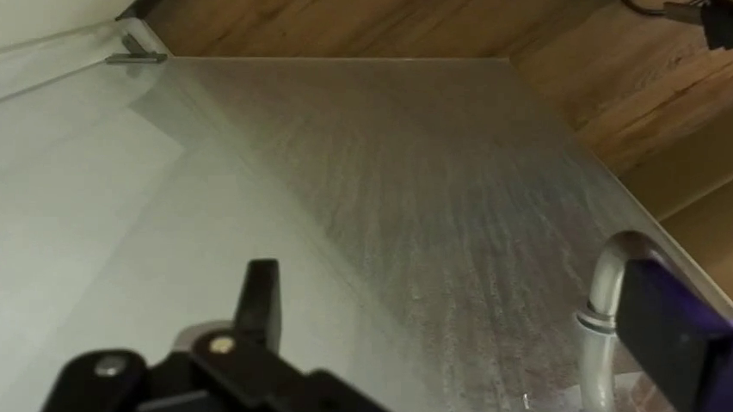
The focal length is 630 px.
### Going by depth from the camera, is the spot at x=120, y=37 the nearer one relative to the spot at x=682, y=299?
no

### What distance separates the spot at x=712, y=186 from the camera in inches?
40.8 inches

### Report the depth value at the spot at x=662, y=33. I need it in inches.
47.6 inches

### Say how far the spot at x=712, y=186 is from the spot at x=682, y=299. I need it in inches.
40.1 inches

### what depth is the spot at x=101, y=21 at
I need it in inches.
43.6 inches

